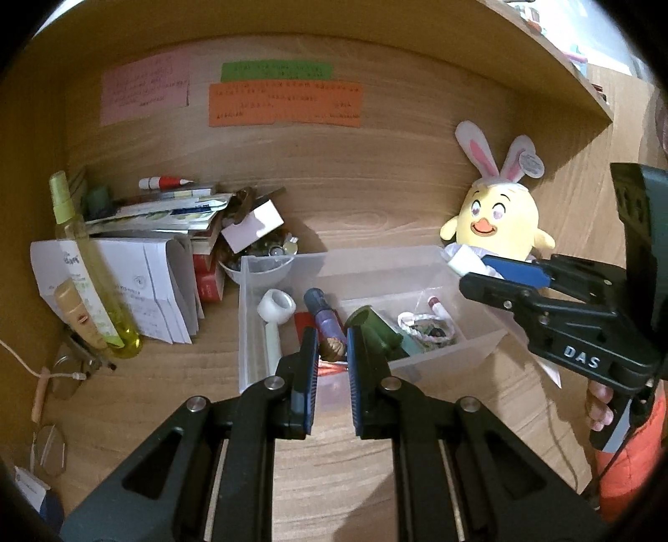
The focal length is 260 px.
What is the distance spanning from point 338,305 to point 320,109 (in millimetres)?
266

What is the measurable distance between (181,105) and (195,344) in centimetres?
30.4

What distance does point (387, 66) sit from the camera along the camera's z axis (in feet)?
0.90

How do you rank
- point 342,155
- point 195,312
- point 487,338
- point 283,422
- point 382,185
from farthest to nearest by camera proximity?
point 382,185 > point 342,155 > point 195,312 > point 487,338 > point 283,422

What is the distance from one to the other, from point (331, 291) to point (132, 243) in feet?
0.78

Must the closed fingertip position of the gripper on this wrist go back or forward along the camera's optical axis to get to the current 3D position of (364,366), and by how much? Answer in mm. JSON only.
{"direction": "back", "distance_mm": 48}

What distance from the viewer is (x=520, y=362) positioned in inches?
10.15

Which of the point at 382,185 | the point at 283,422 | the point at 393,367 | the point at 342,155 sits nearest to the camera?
the point at 283,422

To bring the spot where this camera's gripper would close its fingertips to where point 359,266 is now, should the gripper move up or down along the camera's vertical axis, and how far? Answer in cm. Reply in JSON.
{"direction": "up", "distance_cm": 3.9}

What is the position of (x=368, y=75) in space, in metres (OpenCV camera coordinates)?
(0.048, -0.269, 0.278)

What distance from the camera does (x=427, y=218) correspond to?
0.44 m

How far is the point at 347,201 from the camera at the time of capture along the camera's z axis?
38.6 centimetres

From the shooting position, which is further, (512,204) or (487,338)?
(512,204)

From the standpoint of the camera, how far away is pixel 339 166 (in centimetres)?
35.1

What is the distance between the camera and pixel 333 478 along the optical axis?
0.16 meters

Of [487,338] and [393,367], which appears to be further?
[487,338]

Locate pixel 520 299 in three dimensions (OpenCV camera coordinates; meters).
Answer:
(0.106, 0.017, 0.117)

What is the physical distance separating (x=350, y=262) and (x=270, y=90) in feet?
0.82

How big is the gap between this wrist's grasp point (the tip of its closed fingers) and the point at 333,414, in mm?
128

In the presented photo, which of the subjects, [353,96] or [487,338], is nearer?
[487,338]

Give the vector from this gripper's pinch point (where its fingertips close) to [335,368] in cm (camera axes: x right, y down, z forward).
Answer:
(0.2, 5.4, 8.7)

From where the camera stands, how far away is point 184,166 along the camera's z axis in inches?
11.31

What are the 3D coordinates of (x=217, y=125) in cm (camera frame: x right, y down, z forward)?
(-15.2, -18.9, 27.2)

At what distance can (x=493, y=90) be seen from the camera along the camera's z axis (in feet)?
1.01

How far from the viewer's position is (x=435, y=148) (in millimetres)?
365

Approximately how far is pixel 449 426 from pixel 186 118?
38.6 centimetres

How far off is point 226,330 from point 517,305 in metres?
0.29
